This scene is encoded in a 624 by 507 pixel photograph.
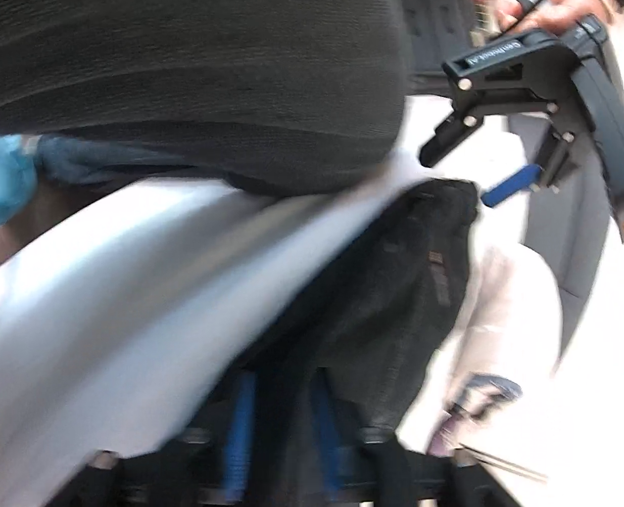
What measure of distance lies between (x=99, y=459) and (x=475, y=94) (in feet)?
0.746

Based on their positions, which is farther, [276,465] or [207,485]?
[276,465]

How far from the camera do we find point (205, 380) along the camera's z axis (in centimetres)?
10.3

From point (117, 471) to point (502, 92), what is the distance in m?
0.229

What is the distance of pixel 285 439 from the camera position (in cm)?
8.6

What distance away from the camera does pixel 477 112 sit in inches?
6.01

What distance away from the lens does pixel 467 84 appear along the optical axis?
13.8cm

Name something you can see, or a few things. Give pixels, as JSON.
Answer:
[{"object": "pants", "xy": [380, 299]}]

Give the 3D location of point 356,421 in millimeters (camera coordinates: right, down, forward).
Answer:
(13, 46, 76)

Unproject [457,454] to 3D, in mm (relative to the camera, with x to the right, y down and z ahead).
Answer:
(39, 48, 59)

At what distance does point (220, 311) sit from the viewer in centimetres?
11.1

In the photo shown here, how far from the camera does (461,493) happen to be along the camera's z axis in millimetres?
45

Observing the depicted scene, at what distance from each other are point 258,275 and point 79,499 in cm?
9.8

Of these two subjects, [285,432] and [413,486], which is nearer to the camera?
[413,486]

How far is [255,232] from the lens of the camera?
0.130 metres

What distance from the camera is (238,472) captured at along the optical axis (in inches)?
2.24

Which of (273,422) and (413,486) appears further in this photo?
(273,422)

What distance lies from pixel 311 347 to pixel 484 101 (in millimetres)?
167
